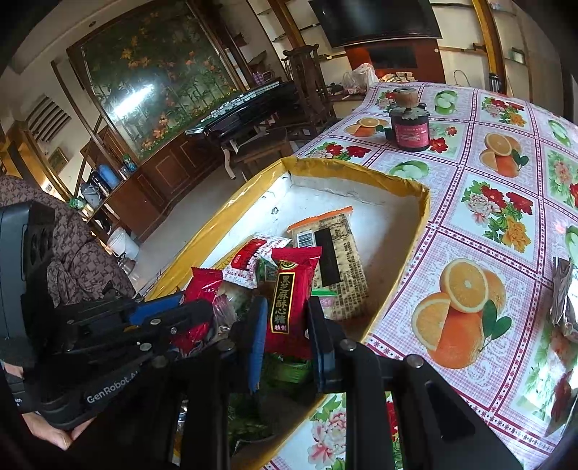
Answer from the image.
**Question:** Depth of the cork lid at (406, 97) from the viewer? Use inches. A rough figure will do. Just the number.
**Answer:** 8

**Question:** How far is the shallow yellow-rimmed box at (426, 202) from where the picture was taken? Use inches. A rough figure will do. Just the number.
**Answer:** 6

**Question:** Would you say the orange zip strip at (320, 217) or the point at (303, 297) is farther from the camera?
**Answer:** orange zip strip at (320, 217)

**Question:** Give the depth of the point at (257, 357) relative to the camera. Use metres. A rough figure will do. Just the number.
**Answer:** 0.08

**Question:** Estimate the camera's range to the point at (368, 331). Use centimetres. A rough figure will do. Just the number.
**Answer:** 11

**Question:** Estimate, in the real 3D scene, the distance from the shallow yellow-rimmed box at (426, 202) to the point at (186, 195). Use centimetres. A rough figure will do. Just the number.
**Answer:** 284

